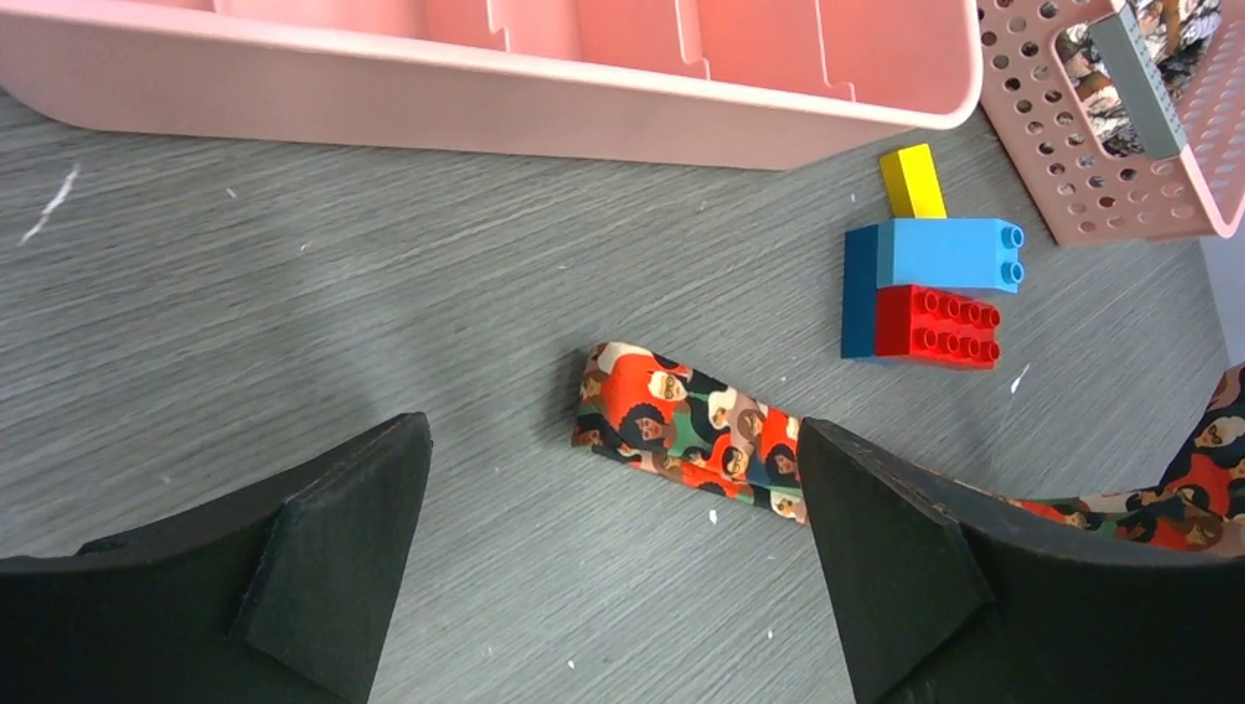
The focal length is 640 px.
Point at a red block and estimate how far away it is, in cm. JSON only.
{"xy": [935, 326], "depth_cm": 28.6}
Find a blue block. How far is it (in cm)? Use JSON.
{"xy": [957, 253], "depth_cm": 28.2}
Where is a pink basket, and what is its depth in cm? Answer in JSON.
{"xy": [253, 77], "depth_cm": 13.9}
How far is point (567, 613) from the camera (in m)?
0.233
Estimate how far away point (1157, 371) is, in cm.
46.3
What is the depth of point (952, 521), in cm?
8.4
